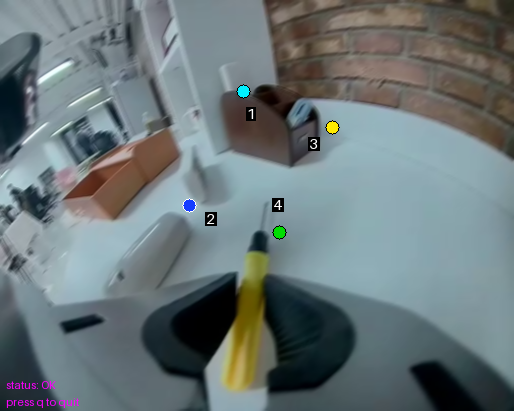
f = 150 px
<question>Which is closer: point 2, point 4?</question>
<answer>Point 4.</answer>
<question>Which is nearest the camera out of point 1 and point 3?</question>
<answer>Point 1.</answer>
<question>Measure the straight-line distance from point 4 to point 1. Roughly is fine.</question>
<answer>266 millimeters.</answer>
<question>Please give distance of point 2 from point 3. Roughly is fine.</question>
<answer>339 millimeters.</answer>
